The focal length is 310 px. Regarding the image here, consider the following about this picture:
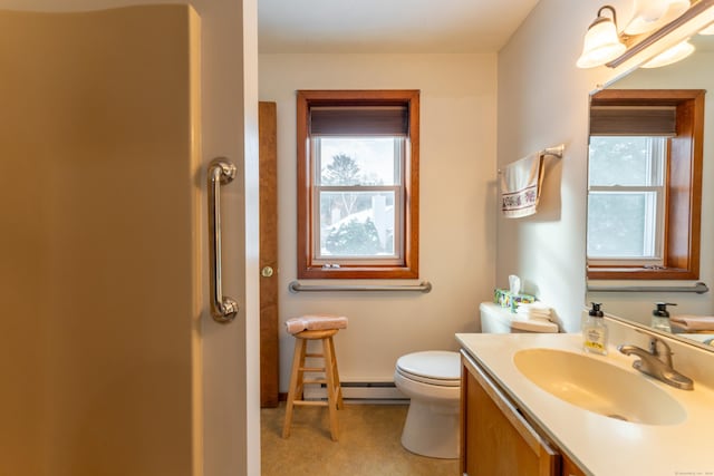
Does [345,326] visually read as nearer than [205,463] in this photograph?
No

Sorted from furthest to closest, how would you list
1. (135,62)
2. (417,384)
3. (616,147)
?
(417,384) → (616,147) → (135,62)

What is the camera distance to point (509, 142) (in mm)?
1965

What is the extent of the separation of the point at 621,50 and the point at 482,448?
4.67ft

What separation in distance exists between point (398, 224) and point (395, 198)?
0.19 meters

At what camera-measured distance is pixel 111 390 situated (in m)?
0.71

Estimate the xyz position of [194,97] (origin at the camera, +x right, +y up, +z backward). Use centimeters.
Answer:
(-35, 31, -69)

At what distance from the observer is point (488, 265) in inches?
84.8

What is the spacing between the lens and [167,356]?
0.69 metres

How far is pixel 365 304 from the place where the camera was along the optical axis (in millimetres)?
2150

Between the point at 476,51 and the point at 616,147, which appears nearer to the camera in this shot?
the point at 616,147

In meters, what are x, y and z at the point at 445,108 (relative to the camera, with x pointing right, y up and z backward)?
(0.60, 0.87, -2.12)

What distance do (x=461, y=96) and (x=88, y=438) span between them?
2384mm

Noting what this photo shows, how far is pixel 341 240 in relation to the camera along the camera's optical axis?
2266 millimetres

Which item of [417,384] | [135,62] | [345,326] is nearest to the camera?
[135,62]

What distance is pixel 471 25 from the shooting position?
1.82m

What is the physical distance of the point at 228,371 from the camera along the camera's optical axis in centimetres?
72

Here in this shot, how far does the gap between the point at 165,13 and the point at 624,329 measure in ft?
5.32

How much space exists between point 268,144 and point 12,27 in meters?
1.38

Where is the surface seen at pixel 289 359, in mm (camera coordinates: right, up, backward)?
(-460, -828, -2143)

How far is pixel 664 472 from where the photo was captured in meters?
0.53

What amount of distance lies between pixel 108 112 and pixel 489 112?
2113 mm
